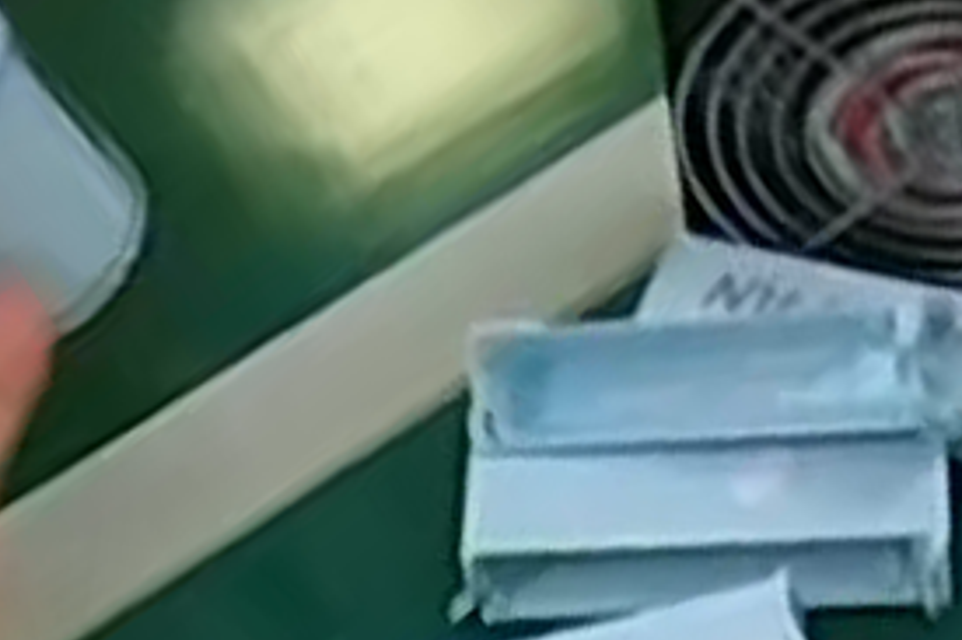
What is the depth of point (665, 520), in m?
0.508
